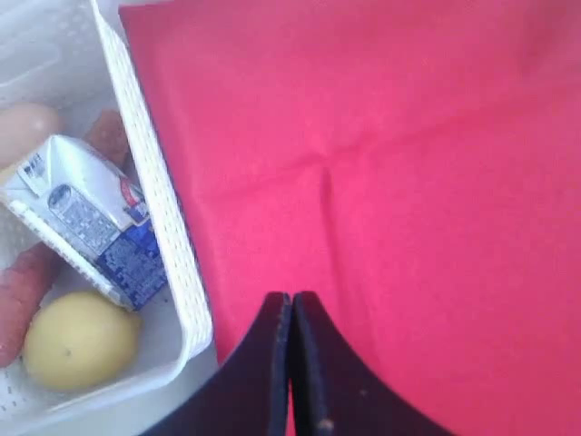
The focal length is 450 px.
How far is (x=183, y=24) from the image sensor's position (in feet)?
0.931

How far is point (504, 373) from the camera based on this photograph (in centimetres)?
25.0

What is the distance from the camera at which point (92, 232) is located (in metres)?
0.253

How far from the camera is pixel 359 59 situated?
11.71 inches

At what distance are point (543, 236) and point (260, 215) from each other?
0.164 m

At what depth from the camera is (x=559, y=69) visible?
10.82 inches

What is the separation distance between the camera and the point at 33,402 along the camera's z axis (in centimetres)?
27.2

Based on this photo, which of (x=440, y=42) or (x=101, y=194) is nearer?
(x=101, y=194)

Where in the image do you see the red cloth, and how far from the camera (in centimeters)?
(409, 182), 27.9 centimeters

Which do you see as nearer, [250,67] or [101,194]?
[101,194]

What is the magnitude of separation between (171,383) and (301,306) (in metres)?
0.224

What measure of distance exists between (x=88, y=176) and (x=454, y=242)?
0.709 ft

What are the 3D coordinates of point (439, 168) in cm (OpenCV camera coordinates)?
(9.3, -2.0, 27.7)

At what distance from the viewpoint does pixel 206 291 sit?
0.833 ft

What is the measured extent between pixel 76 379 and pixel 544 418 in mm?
256

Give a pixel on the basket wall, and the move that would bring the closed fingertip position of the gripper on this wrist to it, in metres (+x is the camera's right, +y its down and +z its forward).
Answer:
(154, 191), offset (-0.072, -0.038, 0.114)

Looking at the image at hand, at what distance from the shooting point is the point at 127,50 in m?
0.284

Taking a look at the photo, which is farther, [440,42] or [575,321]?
[440,42]

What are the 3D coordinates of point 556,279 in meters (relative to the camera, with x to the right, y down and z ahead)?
(0.150, 0.044, 0.253)
